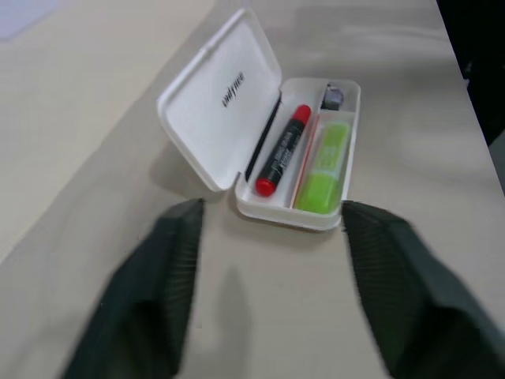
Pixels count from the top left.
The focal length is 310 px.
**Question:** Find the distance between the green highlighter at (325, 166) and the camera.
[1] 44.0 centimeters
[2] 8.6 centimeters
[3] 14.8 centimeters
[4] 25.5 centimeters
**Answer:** 4

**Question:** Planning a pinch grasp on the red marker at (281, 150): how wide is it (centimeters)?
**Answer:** 1.7 centimeters

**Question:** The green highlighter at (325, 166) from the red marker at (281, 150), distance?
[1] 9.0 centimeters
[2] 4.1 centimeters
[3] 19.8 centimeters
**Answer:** 2

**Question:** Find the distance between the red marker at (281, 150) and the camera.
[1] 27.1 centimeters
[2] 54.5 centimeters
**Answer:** 1

